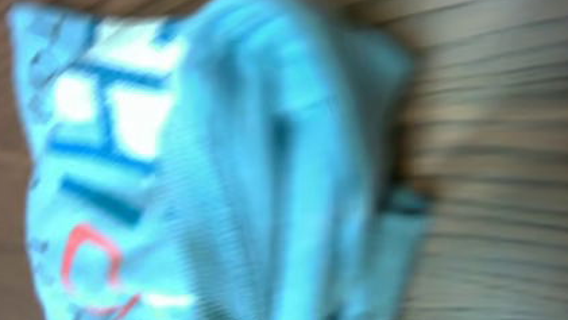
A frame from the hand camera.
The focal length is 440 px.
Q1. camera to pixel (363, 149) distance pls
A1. Looking through the camera, pixel (363, 149) is about 122 millimetres away.

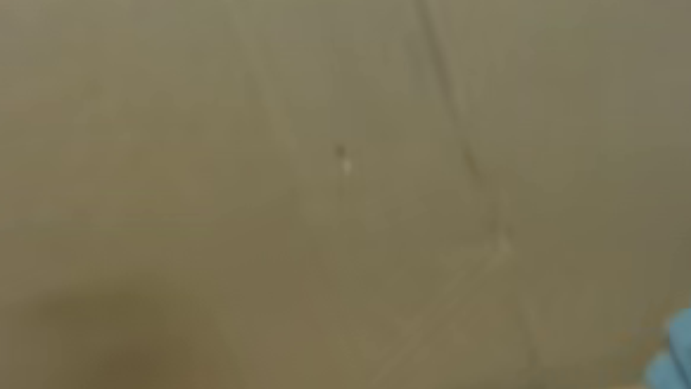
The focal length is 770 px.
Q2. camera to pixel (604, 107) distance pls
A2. Looking through the camera, pixel (604, 107) is about 580 millimetres away.

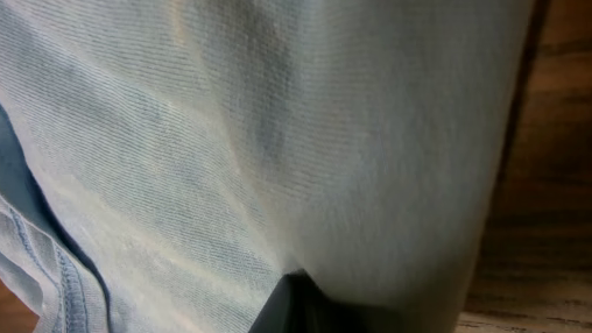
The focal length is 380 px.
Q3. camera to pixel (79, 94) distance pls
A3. Looking through the camera, pixel (79, 94) is about 115 millimetres away.

